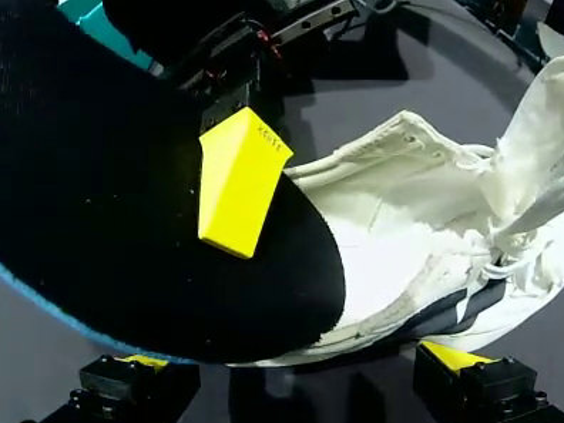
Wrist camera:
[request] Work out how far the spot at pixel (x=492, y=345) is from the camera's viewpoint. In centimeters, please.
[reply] About 15.9 cm
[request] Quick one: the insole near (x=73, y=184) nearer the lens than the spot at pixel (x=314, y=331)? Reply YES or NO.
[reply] YES
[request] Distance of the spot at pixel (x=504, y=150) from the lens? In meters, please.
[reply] About 0.114 m
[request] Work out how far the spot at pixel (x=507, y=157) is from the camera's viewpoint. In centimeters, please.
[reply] About 11.3 cm
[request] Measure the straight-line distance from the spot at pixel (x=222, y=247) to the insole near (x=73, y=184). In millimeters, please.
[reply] About 44 mm
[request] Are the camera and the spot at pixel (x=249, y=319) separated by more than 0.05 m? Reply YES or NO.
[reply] YES
